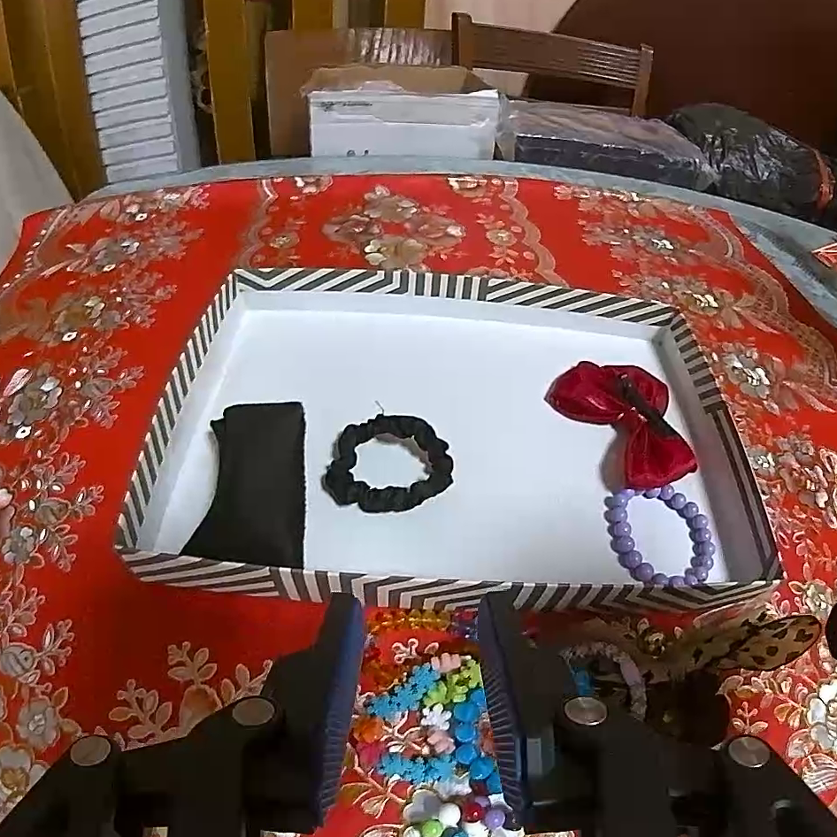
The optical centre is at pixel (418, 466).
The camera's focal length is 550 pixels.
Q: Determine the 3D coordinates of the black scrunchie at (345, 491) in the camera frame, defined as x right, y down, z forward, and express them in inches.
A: (-1.6, 0.4, 11.0)
